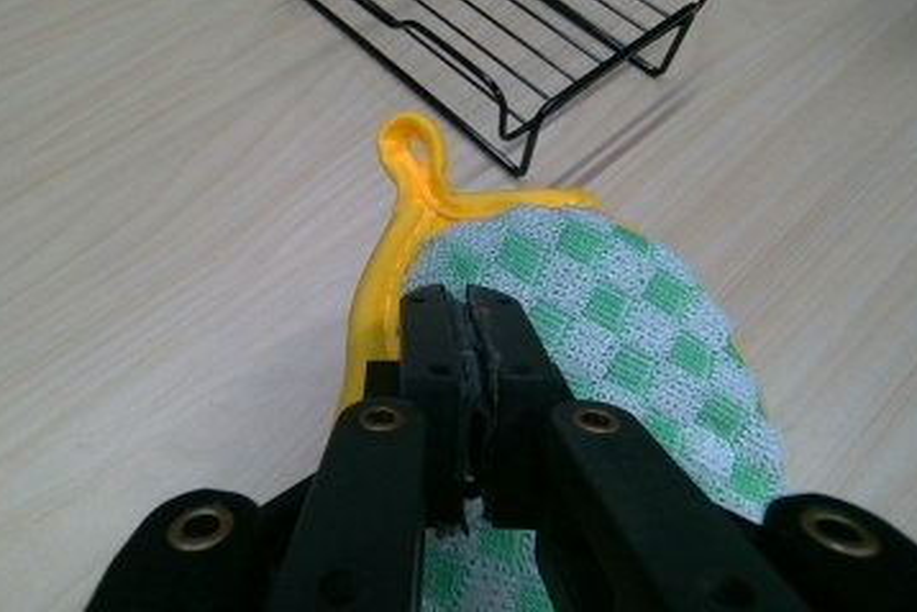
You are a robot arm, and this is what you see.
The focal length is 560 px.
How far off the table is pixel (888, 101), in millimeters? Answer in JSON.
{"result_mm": 0}
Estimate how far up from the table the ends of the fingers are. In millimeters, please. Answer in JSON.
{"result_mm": 111}
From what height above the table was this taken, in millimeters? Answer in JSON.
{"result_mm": 217}
